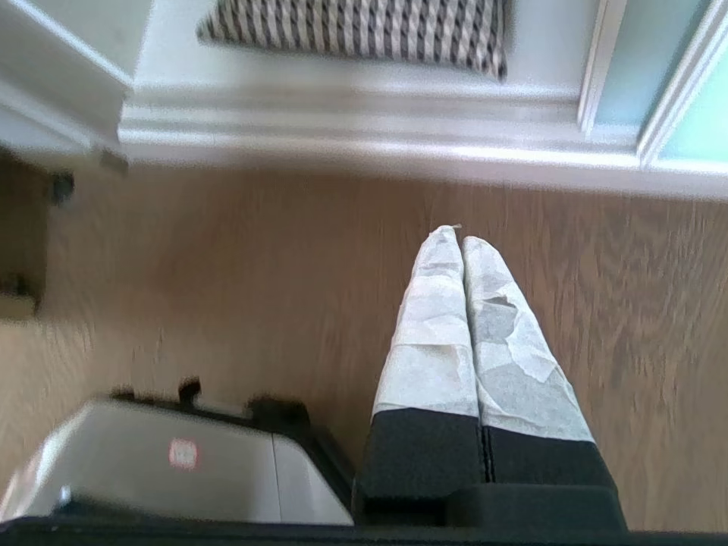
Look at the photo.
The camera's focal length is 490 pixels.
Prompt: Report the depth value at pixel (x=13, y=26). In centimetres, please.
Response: 68.8 centimetres

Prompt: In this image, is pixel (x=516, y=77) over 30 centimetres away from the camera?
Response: yep

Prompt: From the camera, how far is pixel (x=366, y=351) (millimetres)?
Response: 724 millimetres

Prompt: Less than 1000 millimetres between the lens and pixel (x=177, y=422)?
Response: yep

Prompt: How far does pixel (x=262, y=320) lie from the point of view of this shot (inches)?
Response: 30.8 inches

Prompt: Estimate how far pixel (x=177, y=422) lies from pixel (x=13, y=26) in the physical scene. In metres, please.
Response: 0.575 metres

